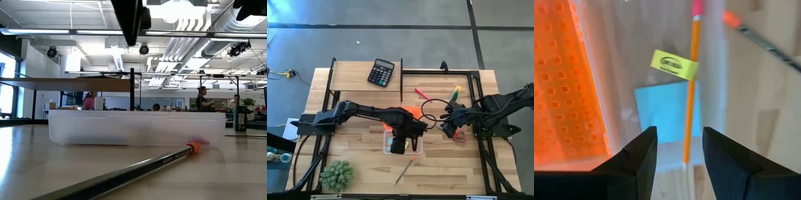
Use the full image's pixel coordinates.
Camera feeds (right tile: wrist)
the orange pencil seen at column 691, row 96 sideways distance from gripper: Right 1.8cm
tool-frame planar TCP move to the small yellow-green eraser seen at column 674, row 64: Left 0.1cm, then up 2.8cm
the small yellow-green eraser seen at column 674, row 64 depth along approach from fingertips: 10.5cm
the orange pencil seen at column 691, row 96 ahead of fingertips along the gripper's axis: 11.1cm
